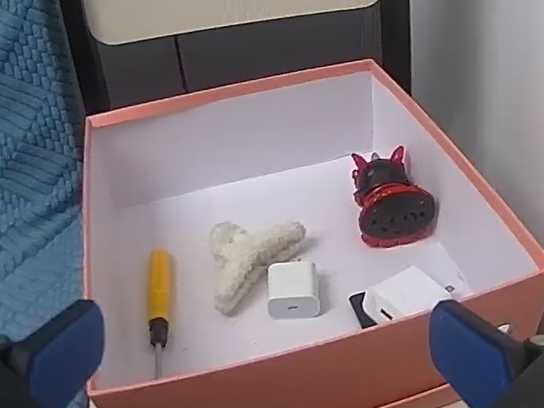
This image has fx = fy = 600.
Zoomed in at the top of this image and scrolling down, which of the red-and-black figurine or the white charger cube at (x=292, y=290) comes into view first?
the red-and-black figurine
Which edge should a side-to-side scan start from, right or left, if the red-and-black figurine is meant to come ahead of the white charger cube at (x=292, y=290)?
right
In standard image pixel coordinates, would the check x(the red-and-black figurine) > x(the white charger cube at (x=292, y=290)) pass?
yes
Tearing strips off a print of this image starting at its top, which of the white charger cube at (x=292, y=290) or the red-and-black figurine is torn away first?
the red-and-black figurine
